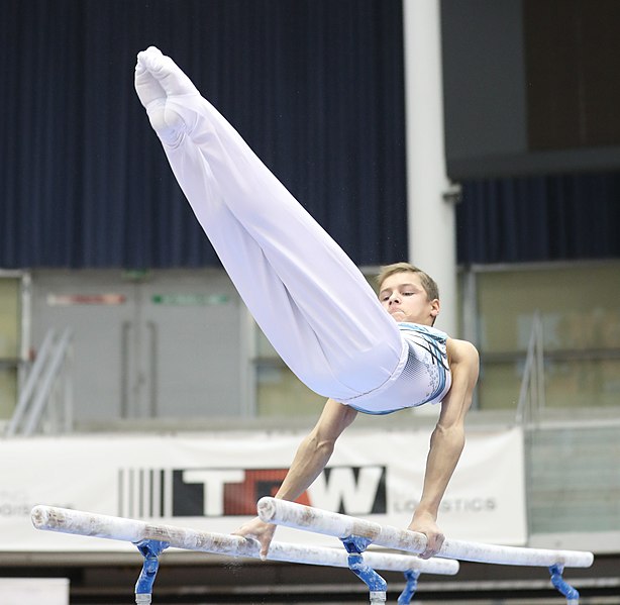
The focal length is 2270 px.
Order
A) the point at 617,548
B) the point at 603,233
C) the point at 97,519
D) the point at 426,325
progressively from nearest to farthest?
the point at 97,519 → the point at 426,325 → the point at 617,548 → the point at 603,233

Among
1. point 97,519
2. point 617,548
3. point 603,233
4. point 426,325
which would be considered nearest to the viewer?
point 97,519

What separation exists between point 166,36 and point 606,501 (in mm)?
12243

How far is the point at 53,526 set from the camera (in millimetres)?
7109

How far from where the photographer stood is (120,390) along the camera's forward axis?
26.7 metres

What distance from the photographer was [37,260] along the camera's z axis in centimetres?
2662

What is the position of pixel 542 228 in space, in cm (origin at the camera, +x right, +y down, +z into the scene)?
(271, -86, 2636)

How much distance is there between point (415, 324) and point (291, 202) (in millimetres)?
1336

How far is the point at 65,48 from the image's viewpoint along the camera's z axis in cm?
2747

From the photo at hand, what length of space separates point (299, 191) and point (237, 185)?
742 inches

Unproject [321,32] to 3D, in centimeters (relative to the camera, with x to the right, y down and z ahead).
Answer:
(14, -328, 2756)

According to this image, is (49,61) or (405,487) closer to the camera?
(405,487)

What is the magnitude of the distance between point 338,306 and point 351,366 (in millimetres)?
268

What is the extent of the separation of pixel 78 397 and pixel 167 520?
31.0 ft

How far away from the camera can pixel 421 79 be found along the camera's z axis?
69.2 ft

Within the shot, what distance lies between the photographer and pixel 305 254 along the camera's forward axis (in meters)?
8.31

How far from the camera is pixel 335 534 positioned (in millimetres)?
7809

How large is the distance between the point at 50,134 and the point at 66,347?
6961 mm

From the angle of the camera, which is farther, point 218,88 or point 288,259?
point 218,88

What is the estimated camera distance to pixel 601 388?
24391mm

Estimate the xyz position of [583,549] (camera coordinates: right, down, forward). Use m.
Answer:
(2.02, 1.83, 16.78)

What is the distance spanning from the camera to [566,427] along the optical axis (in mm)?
17125

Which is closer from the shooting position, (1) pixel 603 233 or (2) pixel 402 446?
(2) pixel 402 446
